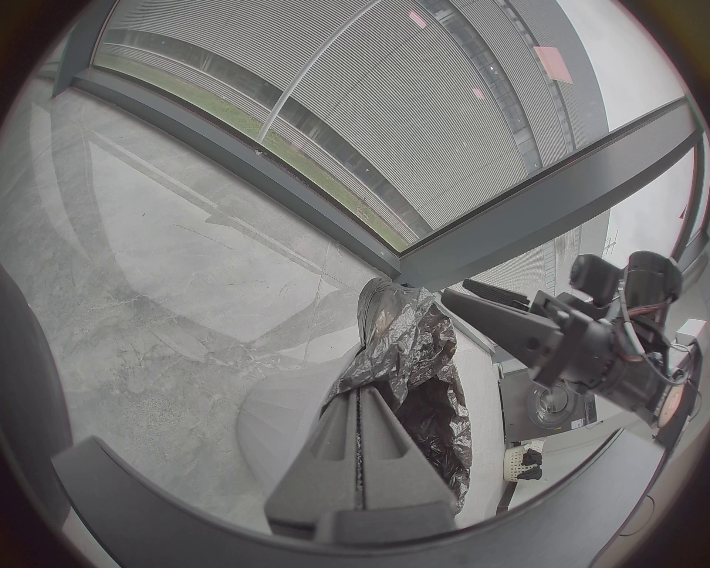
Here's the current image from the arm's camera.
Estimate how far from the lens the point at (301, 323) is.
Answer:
Approximately 36.6 cm.
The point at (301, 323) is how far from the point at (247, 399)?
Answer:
Approximately 16.9 cm.
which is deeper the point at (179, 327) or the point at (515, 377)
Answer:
The point at (515, 377).
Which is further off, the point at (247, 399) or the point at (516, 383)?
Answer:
The point at (516, 383).
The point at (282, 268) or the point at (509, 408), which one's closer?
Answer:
The point at (282, 268).
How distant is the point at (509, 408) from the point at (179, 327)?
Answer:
Approximately 216.7 cm.
